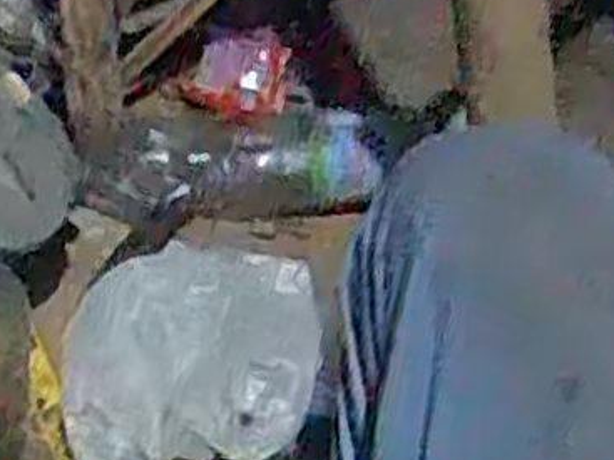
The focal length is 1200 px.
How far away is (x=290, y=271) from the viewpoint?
98.7 centimetres

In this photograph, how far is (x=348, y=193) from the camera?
3.422 feet

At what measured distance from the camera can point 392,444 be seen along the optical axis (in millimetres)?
545

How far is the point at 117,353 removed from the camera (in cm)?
90.4

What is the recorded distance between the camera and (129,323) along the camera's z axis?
92.6 centimetres

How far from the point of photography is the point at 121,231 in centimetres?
100.9

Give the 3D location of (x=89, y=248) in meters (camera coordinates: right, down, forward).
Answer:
(-0.181, 0.015, 0.985)

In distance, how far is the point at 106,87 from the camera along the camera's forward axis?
1.098m

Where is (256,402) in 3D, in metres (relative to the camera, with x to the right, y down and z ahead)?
(-0.036, 0.123, 0.848)

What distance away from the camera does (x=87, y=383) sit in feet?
2.898

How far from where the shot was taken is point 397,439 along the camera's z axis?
0.544m
